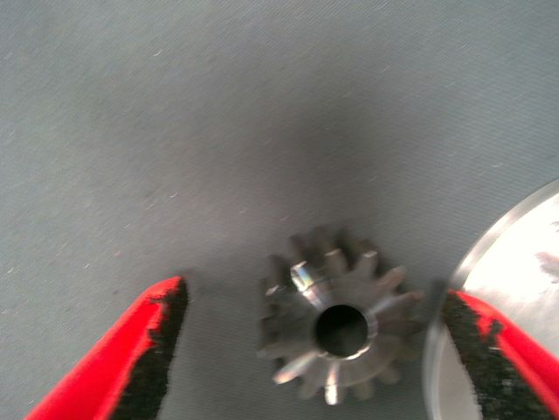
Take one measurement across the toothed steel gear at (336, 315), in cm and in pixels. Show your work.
Actual size ≈ 4.8 cm
Edges: (303, 398), (367, 242)
Apparent size = √((367 - 303)² + (398 - 242)²) = 169 px
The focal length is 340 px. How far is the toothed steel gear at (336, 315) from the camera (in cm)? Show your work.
Depth = focal length · actual size / apparent size = 340 · 4.8 / 169 = 9.7 cm
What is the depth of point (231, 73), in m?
0.093
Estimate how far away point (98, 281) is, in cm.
10.2
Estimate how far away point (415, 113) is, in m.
0.099
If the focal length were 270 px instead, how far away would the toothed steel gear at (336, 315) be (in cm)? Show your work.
Depth = focal length · actual size / apparent size = 270 · 4.8 / 169 = 7.7 cm
